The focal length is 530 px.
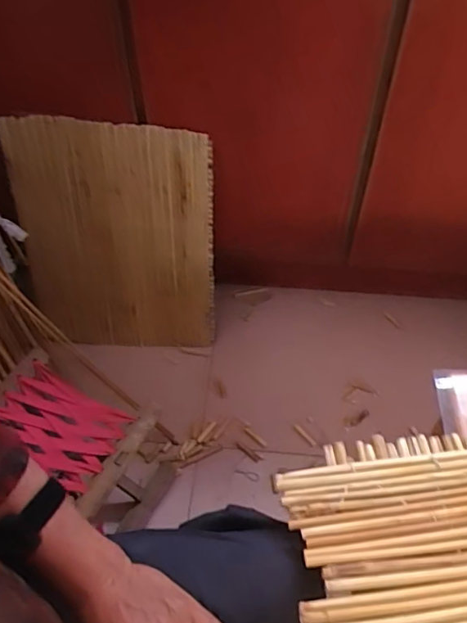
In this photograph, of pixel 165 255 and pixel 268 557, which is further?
pixel 165 255

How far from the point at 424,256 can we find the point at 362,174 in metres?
0.212

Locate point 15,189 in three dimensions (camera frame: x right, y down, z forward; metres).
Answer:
(-0.399, -0.223, 0.982)

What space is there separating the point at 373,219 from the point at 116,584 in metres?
0.856

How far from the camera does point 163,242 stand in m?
1.023

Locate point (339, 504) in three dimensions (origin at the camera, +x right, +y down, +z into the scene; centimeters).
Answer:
(9.5, 17.3, 46.4)

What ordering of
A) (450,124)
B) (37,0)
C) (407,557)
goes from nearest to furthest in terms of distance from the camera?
(407,557) < (450,124) < (37,0)

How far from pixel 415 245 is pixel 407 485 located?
70.0 cm

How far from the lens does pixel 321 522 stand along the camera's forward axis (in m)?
0.453

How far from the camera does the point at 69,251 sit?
3.388 feet

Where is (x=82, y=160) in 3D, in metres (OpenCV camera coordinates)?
(-0.269, -0.269, 0.953)

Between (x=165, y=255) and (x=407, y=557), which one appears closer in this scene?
(x=407, y=557)

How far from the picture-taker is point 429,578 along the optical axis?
0.425 metres

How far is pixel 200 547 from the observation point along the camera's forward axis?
0.482 meters

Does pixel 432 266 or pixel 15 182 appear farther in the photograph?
pixel 432 266

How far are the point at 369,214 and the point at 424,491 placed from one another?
712mm

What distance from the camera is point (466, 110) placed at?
0.888 meters

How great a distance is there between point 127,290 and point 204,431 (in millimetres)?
322

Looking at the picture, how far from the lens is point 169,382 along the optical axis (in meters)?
1.128

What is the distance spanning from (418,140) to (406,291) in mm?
356

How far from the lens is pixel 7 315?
2.820 feet

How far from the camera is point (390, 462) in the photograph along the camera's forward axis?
19.30 inches

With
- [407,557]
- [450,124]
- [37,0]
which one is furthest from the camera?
[37,0]
